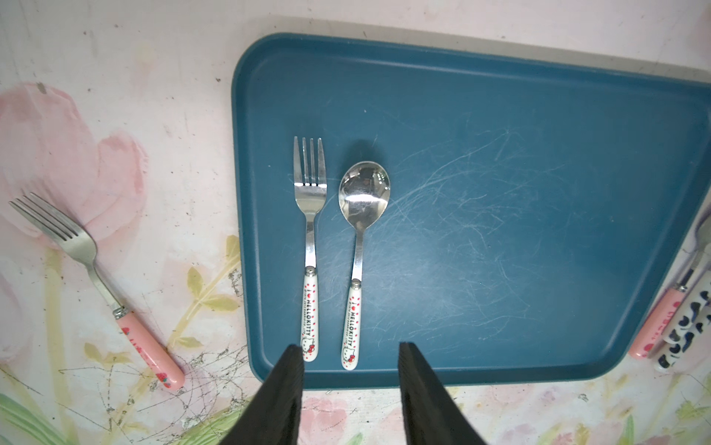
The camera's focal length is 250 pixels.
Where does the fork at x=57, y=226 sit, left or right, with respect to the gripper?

left

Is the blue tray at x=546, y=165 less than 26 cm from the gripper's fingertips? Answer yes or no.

Yes.

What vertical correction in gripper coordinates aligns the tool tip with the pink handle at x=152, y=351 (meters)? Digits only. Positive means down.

0.101

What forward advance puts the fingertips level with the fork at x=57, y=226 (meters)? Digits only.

0.096

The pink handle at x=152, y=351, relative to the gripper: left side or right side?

left

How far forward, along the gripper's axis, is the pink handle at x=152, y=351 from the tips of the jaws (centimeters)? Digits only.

7.8

